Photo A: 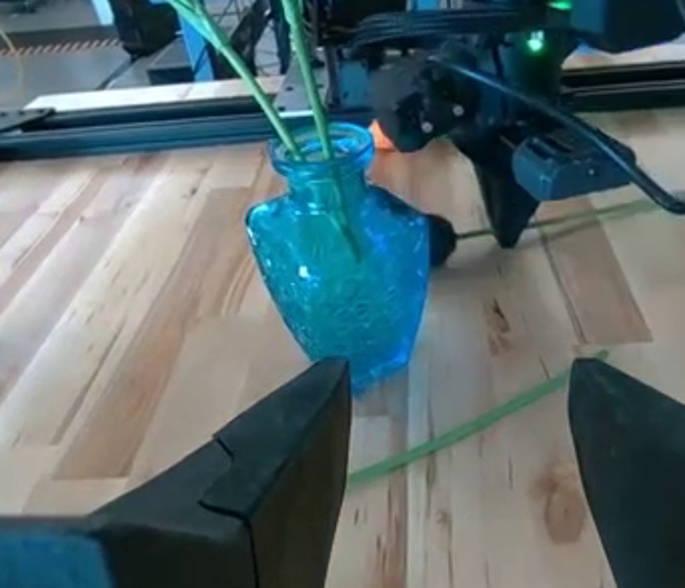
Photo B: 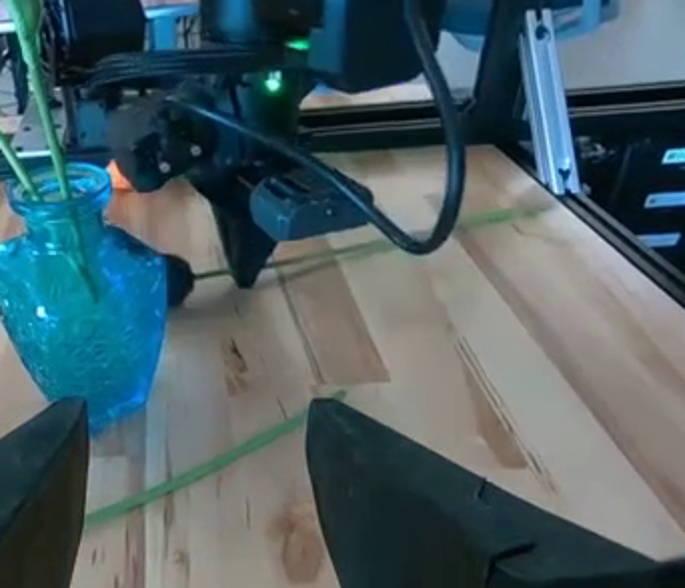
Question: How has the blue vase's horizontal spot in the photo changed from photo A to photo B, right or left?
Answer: Left.

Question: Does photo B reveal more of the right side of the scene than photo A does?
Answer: Yes.

